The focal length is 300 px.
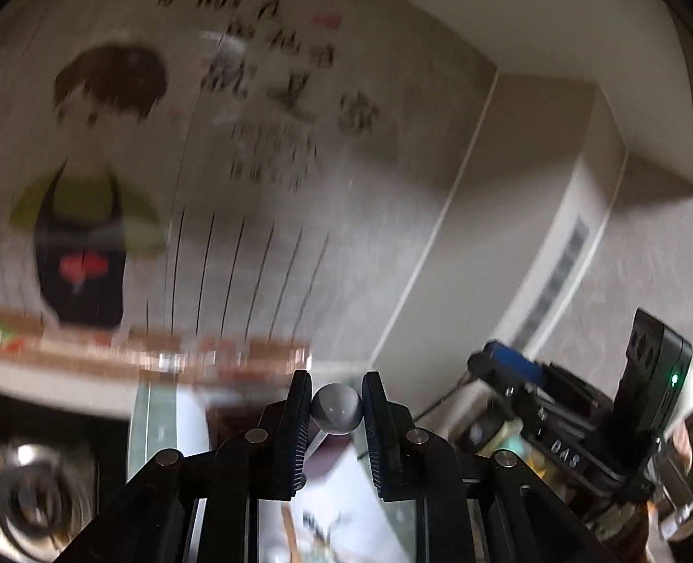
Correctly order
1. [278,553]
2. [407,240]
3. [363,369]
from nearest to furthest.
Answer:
[278,553] → [407,240] → [363,369]

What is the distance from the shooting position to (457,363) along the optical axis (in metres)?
0.412

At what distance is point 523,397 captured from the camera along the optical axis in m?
0.154

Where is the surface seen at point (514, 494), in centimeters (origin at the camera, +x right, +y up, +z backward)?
(4.0, -4.8, -4.7)

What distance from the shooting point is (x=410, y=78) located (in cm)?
33.6

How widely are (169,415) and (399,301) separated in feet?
1.489

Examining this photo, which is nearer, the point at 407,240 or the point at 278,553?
the point at 278,553

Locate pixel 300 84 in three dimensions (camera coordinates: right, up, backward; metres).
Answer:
(-0.052, 0.238, -0.296)

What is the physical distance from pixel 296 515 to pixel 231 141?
19.78 inches

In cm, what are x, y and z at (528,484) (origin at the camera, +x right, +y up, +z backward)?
(4.5, -4.7, -4.8)

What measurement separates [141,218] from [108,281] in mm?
109

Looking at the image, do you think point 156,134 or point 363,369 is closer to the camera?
point 156,134

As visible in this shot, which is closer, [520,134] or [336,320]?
[520,134]

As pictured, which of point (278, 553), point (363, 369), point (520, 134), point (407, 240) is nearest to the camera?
point (278, 553)

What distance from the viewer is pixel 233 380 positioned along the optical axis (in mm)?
473

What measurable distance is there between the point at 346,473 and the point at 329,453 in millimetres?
122

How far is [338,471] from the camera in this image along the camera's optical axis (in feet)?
1.356

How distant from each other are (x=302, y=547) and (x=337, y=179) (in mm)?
506

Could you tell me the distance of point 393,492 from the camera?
0.197ft

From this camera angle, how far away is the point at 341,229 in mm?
424

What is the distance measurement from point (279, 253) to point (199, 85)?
0.252 m

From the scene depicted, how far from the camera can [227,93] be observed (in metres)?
0.270

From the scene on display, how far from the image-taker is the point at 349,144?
0.361 metres
